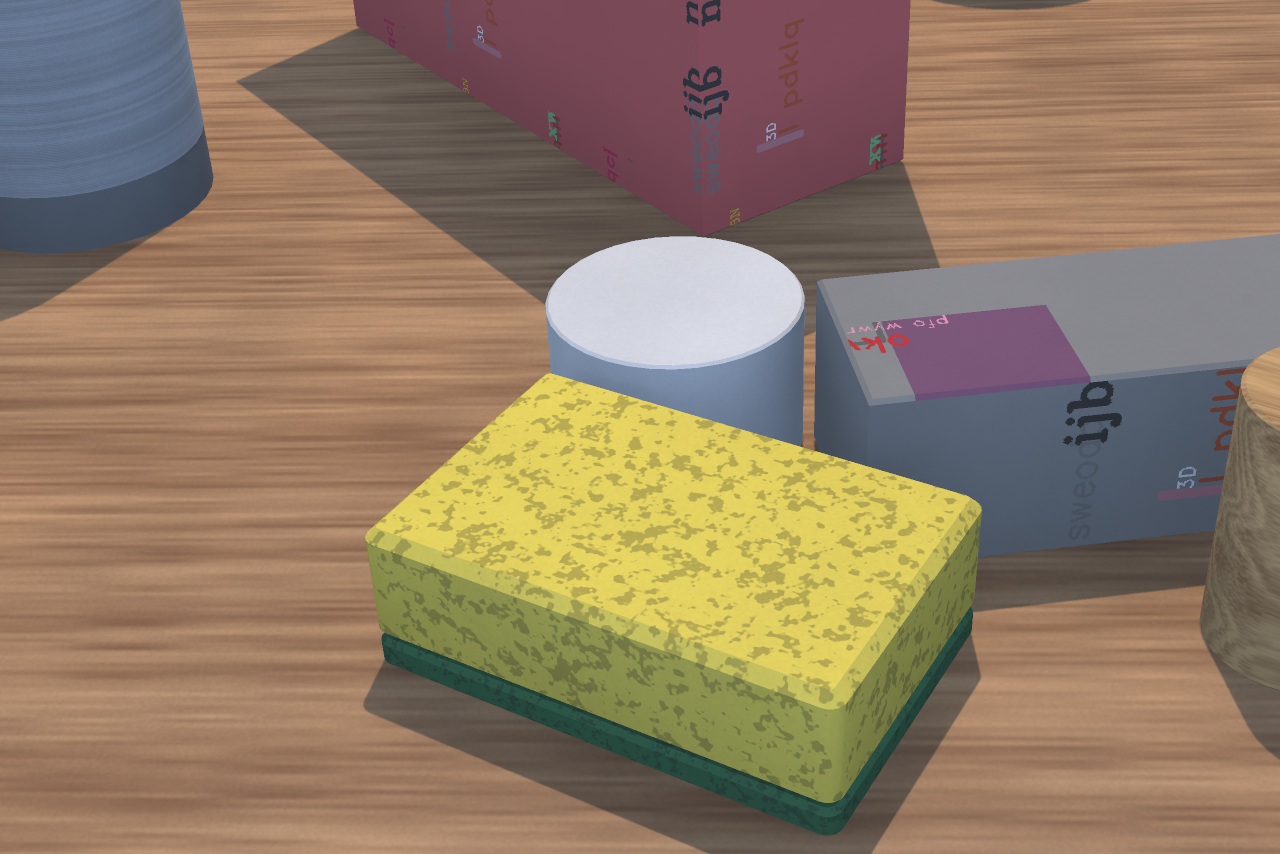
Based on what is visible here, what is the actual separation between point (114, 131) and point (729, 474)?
203 millimetres

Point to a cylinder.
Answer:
(686,330)

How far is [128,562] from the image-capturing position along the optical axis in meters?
0.337

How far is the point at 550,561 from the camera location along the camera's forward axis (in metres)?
0.286

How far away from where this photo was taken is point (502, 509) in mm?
298

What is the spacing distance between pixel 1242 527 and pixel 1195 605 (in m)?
0.031

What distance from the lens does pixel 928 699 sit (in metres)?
0.298

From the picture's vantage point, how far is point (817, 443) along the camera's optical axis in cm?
35.7

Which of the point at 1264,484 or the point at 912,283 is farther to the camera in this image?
the point at 912,283

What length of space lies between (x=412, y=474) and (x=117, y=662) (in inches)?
2.77

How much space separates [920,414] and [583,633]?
0.072 metres

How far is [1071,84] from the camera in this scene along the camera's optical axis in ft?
1.627

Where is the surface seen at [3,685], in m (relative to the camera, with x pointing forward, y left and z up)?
(0.310, 0.109, -0.044)

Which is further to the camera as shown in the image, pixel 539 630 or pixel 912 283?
pixel 912 283

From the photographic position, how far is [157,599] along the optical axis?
0.328 m

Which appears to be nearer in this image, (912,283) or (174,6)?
(912,283)

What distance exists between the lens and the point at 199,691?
1.007 feet

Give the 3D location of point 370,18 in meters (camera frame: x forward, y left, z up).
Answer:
(0.540, 0.081, 0.122)
